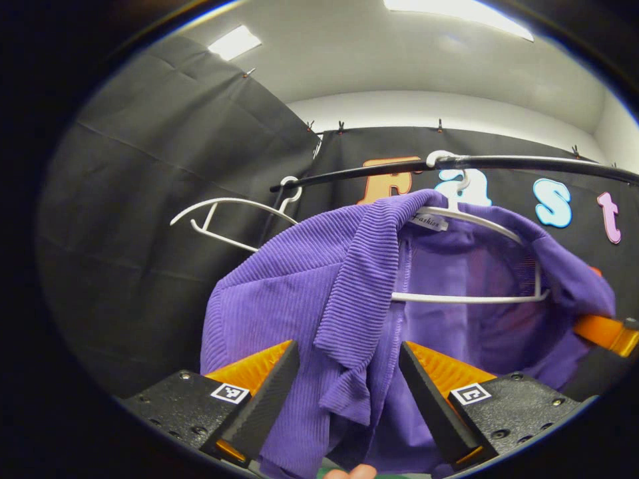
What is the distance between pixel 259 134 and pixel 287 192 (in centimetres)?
59.3

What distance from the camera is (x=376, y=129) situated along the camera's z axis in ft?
3.283

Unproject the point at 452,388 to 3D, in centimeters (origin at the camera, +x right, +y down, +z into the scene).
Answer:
(6.1, 8.4, 6.3)

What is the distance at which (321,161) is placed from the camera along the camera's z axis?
1101 millimetres

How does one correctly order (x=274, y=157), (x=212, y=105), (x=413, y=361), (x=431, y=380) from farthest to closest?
(x=274, y=157) > (x=212, y=105) > (x=413, y=361) > (x=431, y=380)

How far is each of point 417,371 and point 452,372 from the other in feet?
0.070

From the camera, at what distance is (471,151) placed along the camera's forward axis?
2.272 feet

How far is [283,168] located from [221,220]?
16.96 inches

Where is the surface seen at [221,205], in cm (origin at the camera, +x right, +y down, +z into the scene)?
(-37.2, -14.5, 73.6)

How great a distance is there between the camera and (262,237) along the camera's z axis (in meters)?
0.455

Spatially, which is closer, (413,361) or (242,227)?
(413,361)

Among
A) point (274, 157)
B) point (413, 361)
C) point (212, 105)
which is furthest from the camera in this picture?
point (274, 157)

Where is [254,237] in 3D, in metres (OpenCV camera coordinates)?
(-0.272, -0.012, 0.860)

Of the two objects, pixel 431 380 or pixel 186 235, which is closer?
pixel 431 380

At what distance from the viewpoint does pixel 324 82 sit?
1.689 m

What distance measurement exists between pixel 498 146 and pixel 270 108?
1.124 metres

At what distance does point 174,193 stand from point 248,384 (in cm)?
71.8

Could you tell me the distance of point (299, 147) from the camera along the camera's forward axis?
41.44 inches

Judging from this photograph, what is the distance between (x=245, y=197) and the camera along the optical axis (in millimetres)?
820

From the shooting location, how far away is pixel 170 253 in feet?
1.892

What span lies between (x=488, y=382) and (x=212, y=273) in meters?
0.807

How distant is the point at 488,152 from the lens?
65.0 cm
